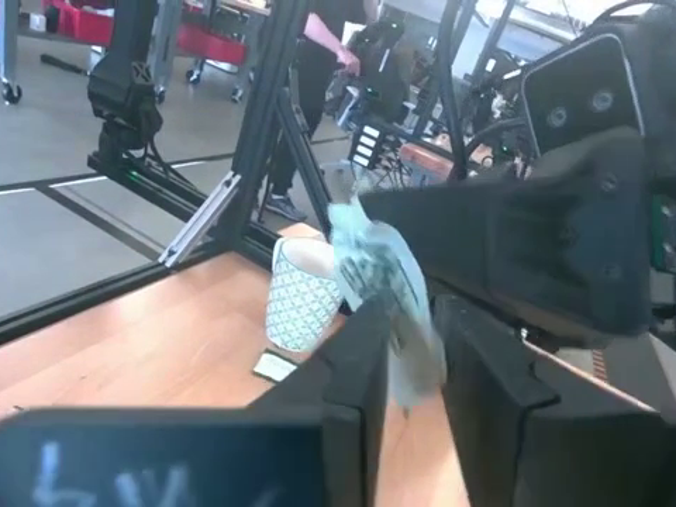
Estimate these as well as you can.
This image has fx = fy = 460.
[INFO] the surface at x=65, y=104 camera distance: 349.5cm
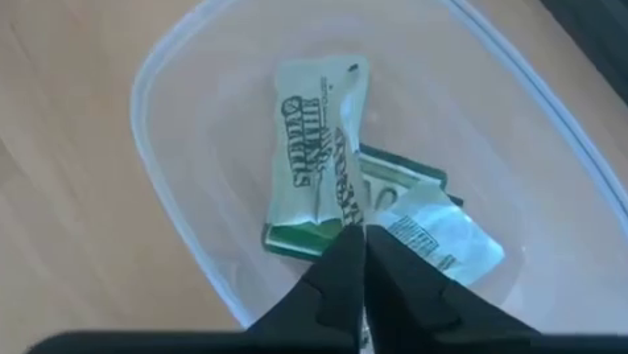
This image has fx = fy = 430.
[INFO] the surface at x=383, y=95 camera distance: 15.8cm
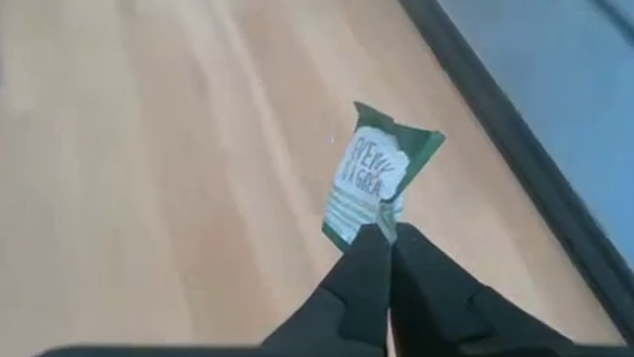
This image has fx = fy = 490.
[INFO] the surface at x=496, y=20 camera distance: 169.1cm
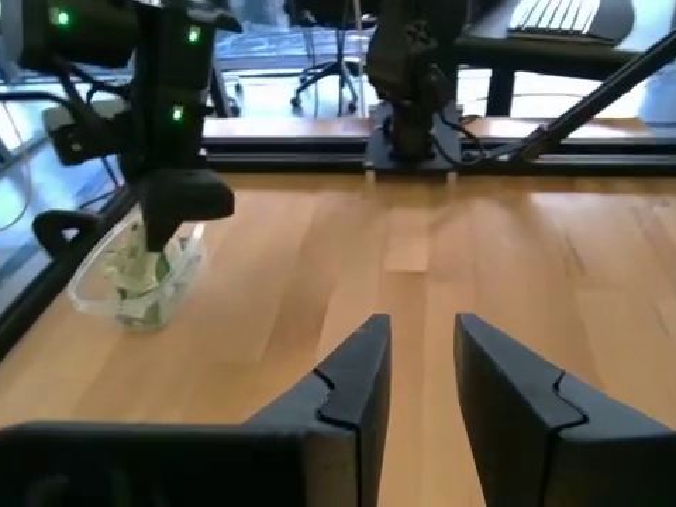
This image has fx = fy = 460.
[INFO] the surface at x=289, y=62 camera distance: 275.2cm
